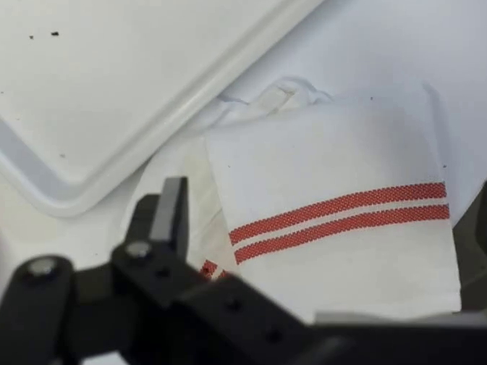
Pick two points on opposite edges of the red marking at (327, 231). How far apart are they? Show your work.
Real span: about 14.5 cm
Opposite edges: (235, 252), (447, 206)
Apparent span = sqrt((447 - 235)^2 + (252 - 206)^2) = 217 px
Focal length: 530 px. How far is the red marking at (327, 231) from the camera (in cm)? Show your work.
Distance from the camera = focal length * real span / apparent span = 530 * 14.5 / 217 = 35.4 cm
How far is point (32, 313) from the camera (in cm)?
9.5
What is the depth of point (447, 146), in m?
0.36
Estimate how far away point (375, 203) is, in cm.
35.7
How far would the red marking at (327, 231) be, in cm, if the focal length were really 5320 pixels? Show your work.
Distance from the camera = focal length * real span / apparent span = 5320 * 14.5 / 217 = 355.5 cm
